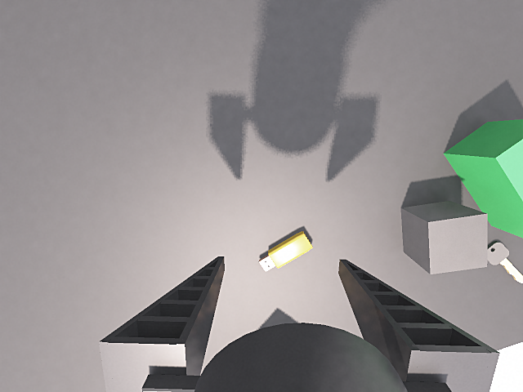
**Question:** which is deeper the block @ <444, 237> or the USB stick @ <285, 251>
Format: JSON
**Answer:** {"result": "USB stick"}

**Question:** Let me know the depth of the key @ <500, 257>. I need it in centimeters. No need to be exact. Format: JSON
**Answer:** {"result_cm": 26}

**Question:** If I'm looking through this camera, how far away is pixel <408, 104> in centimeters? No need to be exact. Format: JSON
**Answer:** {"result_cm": 23}

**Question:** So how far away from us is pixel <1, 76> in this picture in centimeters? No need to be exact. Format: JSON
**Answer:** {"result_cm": 23}

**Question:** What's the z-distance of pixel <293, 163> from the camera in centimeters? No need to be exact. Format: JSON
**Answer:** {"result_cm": 24}

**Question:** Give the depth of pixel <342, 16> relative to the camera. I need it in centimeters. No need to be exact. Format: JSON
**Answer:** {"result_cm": 22}

